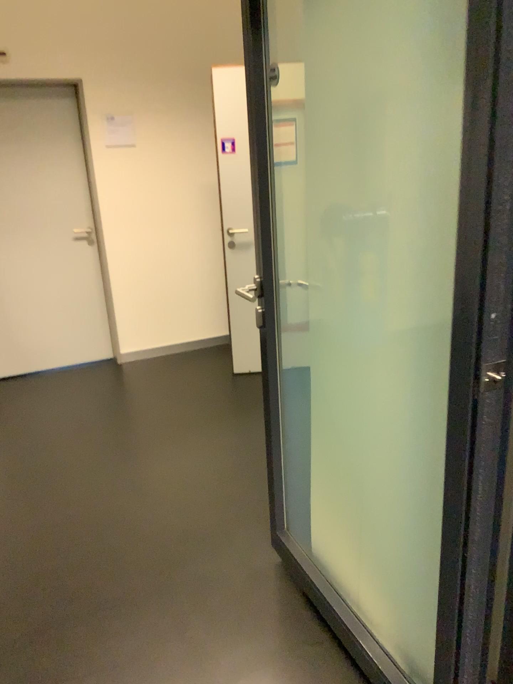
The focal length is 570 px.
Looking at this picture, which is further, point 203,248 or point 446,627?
point 203,248

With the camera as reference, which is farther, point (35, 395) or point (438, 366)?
point (35, 395)

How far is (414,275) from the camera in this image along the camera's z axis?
1.27m

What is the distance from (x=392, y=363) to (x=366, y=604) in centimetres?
80

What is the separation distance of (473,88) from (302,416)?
3.73 ft

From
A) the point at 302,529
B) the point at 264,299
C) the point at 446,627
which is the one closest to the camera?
the point at 446,627

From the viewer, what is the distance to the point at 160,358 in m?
4.45

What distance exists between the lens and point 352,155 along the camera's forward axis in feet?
4.63

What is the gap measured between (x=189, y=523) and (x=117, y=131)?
2827 millimetres

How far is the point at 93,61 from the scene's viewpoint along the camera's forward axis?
3.81m

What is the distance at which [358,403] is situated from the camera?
159cm

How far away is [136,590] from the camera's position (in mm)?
2018

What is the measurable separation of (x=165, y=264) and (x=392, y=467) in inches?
127

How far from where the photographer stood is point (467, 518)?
42.6 inches

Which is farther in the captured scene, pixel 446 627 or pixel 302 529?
pixel 302 529

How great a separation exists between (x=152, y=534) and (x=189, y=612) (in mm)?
476

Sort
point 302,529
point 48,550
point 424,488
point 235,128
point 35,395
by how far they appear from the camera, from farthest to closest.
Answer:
point 35,395
point 235,128
point 48,550
point 302,529
point 424,488

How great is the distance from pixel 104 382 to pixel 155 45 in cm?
236

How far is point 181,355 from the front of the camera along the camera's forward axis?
4484 millimetres

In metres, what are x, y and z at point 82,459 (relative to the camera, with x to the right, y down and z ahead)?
(-0.89, 0.65, 2.96)

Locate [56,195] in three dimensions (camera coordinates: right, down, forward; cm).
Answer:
(-141, -99, 406)

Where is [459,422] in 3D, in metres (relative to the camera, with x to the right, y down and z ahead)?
(0.37, 0.16, 1.02)

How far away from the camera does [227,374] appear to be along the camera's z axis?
13.3 ft
